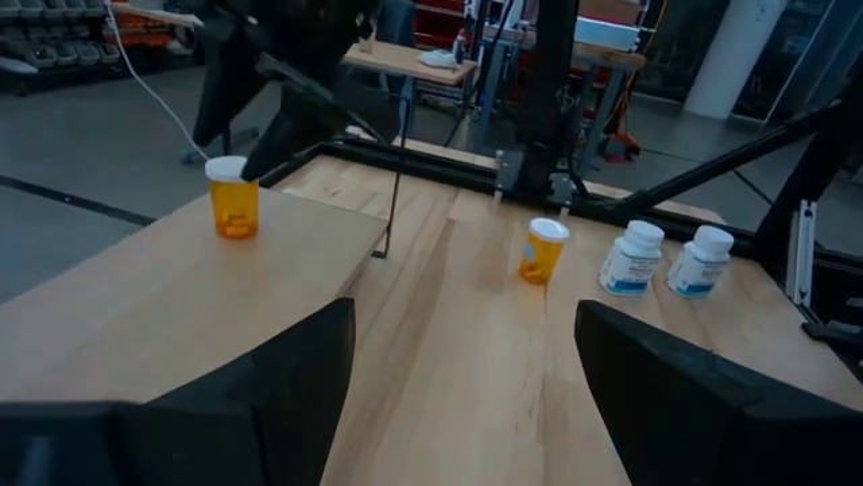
**Question:** Quick sanity check: is the white medicine bottle at x=630, y=265 closer than 0.2m to the end effector tips? Yes or no?
**Answer:** no

